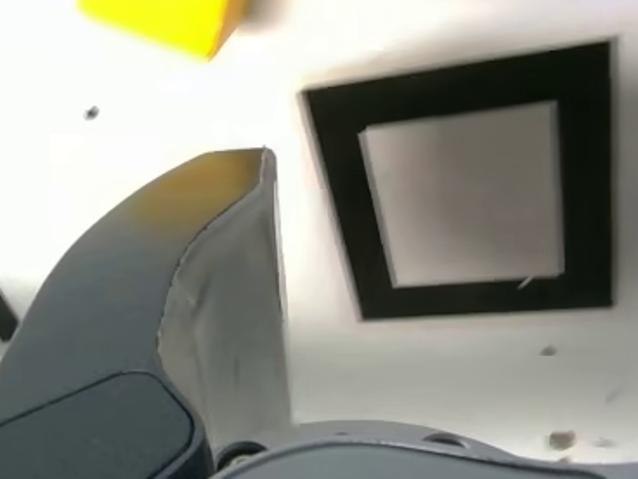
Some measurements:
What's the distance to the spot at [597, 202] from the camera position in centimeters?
23.7
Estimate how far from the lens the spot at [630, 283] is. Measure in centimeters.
25.5
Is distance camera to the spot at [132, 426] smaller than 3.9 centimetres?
no
